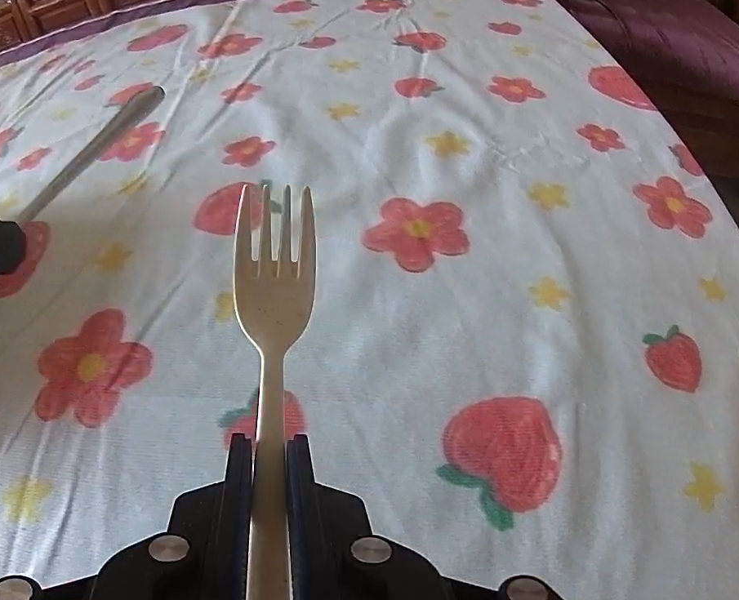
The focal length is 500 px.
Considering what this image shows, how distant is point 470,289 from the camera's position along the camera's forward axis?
238mm

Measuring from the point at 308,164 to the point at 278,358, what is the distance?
0.20 meters

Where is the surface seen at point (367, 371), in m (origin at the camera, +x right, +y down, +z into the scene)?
(-0.001, 0.030, 0.213)

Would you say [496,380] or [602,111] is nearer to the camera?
[496,380]

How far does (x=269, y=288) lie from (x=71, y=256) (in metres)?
0.20

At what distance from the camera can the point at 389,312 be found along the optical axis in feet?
0.76

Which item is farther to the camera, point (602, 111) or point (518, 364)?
point (602, 111)

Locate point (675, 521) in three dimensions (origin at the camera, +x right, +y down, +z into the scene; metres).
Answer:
(0.128, 0.083, 0.161)

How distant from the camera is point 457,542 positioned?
166 millimetres

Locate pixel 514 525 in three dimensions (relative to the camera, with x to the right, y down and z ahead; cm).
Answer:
(5.7, 8.1, 16.8)

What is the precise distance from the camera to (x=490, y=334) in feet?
0.73

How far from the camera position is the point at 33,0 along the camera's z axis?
1030mm

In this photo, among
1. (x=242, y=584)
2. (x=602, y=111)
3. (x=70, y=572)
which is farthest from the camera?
(x=602, y=111)

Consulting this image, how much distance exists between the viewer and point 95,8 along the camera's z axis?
1076mm

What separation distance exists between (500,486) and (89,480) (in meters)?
0.17

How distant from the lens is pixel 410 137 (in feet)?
1.05

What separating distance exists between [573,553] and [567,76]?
36.7 centimetres

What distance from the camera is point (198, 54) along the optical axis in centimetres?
45.5

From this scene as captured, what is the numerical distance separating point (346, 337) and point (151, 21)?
1.964ft

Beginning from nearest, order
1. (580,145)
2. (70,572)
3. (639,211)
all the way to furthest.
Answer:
(70,572) < (639,211) < (580,145)

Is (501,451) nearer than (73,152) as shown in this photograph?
Yes

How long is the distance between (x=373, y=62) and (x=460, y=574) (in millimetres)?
384

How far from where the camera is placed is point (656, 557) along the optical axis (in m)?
0.15
